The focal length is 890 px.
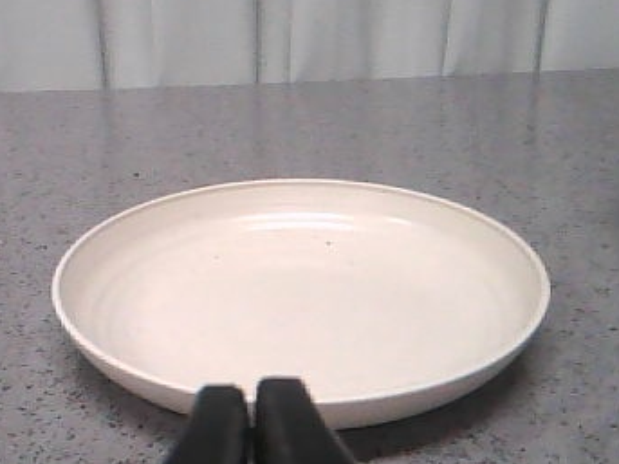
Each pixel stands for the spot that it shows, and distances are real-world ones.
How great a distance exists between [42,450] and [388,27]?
0.551 metres

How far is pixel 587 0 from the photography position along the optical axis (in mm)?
760

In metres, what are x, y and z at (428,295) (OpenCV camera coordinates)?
(0.050, 0.027, 0.383)

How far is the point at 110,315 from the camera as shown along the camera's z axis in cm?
36.1

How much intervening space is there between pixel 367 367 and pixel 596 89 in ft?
1.546

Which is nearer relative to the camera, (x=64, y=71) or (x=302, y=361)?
(x=302, y=361)

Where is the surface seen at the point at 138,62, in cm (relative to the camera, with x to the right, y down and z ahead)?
(-14.5, -14.3, 74.4)

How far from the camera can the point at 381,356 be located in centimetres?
34.2

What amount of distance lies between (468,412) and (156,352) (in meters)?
0.118

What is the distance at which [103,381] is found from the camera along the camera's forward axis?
0.335 meters

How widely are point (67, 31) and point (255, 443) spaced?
2.224ft

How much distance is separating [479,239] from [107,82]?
0.450m

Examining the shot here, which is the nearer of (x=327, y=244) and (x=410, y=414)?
(x=410, y=414)

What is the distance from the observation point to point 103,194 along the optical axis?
519 millimetres

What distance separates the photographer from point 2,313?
38.6cm

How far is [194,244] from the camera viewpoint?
0.419 m

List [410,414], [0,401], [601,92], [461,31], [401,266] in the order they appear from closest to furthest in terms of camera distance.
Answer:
[410,414]
[0,401]
[401,266]
[601,92]
[461,31]

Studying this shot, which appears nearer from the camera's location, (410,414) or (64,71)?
(410,414)

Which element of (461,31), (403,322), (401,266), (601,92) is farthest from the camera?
(461,31)

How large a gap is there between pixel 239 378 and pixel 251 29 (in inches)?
18.60

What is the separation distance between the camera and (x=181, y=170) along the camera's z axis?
0.556 meters

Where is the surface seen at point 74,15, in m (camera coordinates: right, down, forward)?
(-0.192, -0.178, 0.720)

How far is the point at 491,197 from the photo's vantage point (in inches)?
20.07
